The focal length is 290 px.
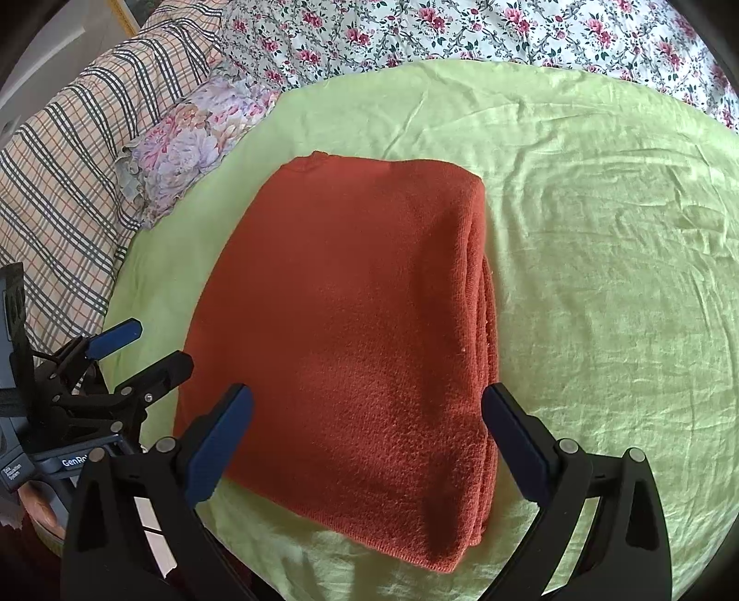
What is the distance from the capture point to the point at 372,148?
308 mm

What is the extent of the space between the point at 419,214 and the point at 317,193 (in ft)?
0.315

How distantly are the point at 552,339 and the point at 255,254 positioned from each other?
8.35 inches

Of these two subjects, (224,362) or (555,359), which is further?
(224,362)

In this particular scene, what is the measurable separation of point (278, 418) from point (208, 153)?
607mm

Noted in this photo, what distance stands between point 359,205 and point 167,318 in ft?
0.839

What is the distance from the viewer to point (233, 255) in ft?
0.702

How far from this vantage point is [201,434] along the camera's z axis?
0.071m

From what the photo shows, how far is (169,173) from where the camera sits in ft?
1.475

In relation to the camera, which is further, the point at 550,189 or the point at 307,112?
the point at 307,112

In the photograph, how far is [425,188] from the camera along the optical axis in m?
0.193

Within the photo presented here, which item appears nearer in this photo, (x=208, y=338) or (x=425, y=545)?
(x=425, y=545)

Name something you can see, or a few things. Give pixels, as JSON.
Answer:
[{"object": "plaid blanket", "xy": [60, 185]}]

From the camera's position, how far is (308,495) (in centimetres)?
11.7

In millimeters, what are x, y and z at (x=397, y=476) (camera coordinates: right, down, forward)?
(14, 74, 110)

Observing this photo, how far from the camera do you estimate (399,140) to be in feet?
0.972

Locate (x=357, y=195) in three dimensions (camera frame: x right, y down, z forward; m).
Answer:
(-0.007, -0.090, 0.213)

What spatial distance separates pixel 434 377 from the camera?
0.416ft
